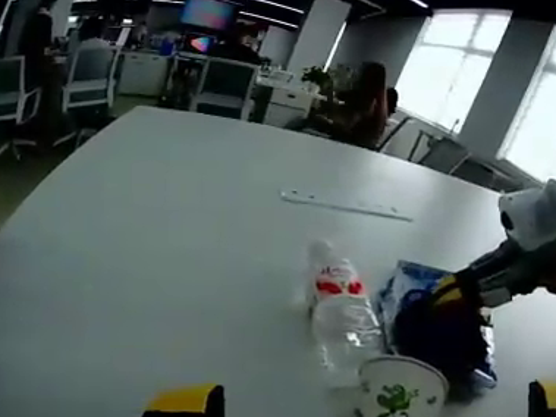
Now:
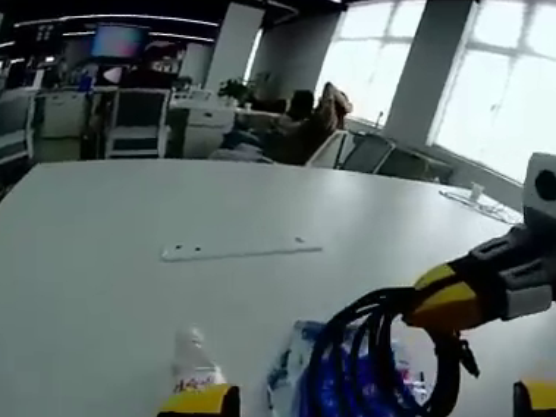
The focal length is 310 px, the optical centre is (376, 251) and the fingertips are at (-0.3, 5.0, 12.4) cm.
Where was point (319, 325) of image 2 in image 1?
[417, 266]
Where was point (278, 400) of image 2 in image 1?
[386, 307]
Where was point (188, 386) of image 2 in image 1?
[332, 273]
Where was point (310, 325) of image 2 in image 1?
[410, 265]
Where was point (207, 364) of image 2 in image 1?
[345, 264]
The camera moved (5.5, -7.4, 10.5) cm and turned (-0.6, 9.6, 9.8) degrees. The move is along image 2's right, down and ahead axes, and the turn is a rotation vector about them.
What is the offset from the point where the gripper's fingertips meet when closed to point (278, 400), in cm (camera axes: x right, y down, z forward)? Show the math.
In image 1: (386, 307)
Lens distortion: too large to triangulate
Estimated depth ≈ 25.4 cm
Right of the camera ≈ -9.2 cm
Down from the camera ≈ 13.8 cm
Offset = (right, down, depth) - fingertips = (-9.2, 13.8, 25.4) - (-0.3, 5.0, 12.4) = (-8.9, 8.8, 13.0) cm
Between the fingers? no
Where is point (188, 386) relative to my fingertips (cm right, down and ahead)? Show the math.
In image 1: (332, 273)
Lens distortion: too large to triangulate
Estimated depth ≈ 18.4 cm
Right of the camera ≈ -14.1 cm
Down from the camera ≈ 10.1 cm
Offset = (right, down, depth) - fingertips = (-14.1, 10.1, 18.4) - (-0.3, 5.0, 12.4) = (-13.8, 5.1, 6.0) cm
Between the fingers? no
